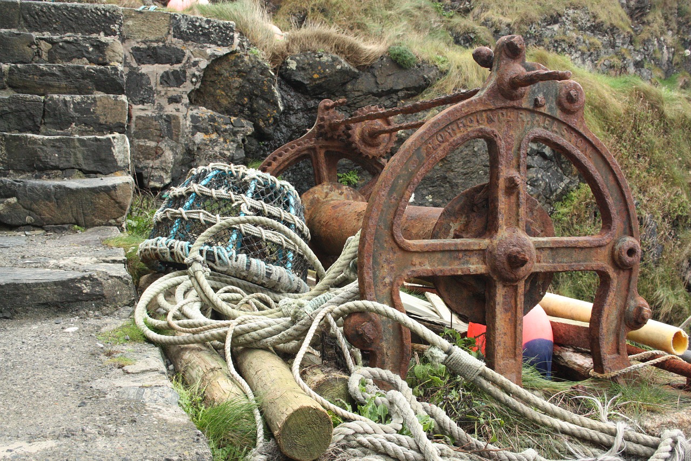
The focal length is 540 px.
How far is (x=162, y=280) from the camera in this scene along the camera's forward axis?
238 centimetres

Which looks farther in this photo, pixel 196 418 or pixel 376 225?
pixel 376 225

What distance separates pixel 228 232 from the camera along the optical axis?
8.09 feet

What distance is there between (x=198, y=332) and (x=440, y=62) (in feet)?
15.5

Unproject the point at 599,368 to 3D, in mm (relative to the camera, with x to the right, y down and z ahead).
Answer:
(969, 527, 2078)

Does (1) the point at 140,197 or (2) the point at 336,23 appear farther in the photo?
(2) the point at 336,23

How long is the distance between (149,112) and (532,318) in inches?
131

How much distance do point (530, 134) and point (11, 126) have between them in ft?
9.49

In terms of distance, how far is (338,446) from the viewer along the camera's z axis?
1.40 meters

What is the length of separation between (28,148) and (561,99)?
283 cm

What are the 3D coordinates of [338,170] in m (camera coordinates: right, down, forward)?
(-0.07, -0.60, 5.43)

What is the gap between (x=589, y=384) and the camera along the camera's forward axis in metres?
2.04

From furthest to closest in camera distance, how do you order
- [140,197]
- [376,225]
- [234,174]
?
[140,197] > [234,174] > [376,225]

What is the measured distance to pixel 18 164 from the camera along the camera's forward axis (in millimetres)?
3102

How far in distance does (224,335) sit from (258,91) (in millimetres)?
3409

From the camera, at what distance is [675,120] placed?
6.92 meters

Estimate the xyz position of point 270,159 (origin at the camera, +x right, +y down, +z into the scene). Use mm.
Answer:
(-520, -488, 3762)

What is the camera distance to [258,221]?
91.2 inches

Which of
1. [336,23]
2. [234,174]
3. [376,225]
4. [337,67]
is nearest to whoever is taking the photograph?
[376,225]

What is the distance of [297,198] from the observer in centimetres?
279

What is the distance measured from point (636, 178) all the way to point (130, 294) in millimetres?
5886

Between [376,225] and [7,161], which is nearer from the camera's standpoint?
[376,225]

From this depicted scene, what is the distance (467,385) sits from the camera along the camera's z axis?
1815 millimetres
